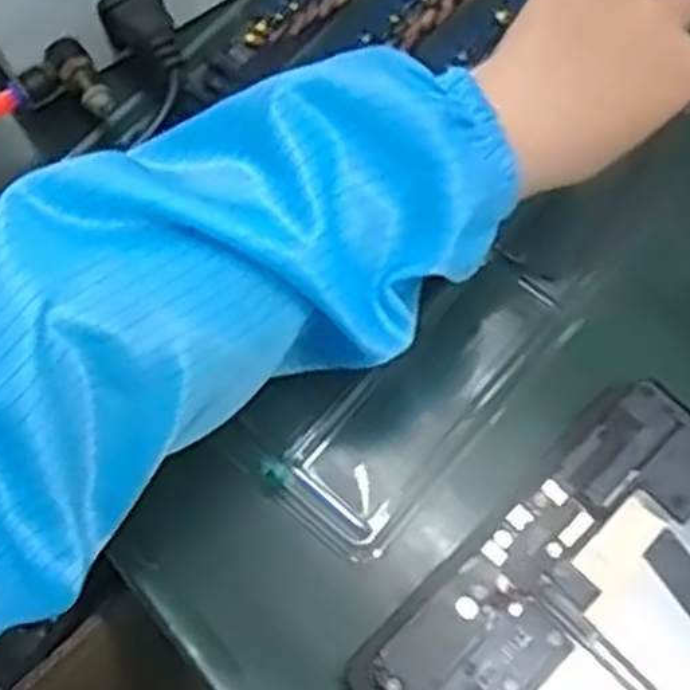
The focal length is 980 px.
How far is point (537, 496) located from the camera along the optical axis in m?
0.359

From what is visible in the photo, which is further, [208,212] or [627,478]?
[627,478]

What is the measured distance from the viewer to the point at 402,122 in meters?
0.316

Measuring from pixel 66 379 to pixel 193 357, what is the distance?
40 millimetres

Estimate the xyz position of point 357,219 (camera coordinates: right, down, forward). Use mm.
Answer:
(4, -43, 333)

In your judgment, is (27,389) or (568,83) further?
(568,83)

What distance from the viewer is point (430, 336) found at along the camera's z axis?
1.411ft

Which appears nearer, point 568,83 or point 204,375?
point 204,375

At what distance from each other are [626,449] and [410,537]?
0.289ft

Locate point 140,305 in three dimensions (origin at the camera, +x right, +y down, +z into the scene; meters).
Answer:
(-0.063, -0.013, 0.299)

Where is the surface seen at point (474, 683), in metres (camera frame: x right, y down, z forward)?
(0.043, 0.112, 0.337)

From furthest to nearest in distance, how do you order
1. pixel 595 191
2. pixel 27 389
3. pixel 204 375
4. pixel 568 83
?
1. pixel 595 191
2. pixel 568 83
3. pixel 204 375
4. pixel 27 389

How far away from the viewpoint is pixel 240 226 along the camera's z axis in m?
0.306

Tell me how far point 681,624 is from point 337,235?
0.177 metres

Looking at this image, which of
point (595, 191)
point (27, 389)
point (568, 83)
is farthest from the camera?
point (595, 191)

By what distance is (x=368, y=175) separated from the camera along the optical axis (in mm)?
331

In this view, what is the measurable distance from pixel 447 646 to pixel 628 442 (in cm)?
9.9

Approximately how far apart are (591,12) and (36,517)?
26.7 cm

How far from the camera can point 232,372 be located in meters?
0.330

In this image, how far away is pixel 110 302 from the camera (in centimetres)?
29.5

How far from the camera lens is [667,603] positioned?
347 millimetres

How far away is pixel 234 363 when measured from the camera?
1.071ft

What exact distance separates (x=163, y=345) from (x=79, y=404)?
1.23 inches
